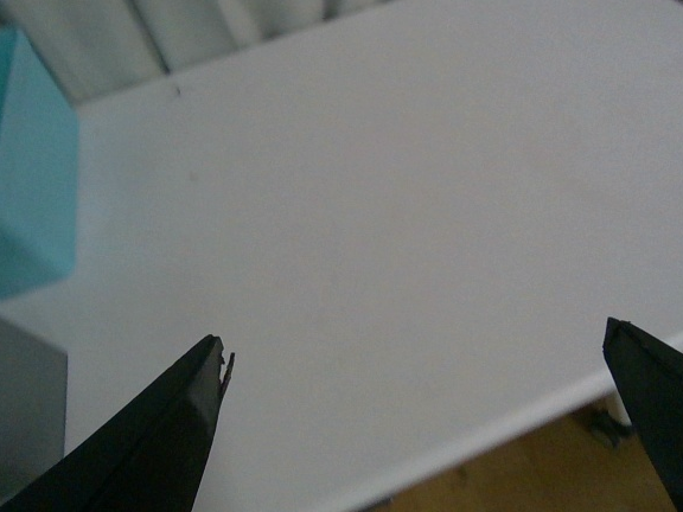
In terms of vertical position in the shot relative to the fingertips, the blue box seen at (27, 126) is further up.
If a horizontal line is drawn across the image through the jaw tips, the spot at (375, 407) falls below it.
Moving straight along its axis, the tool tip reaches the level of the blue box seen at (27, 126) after 28 cm.
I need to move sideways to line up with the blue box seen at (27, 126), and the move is 27 cm left.
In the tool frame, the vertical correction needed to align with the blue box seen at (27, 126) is 4 cm down.
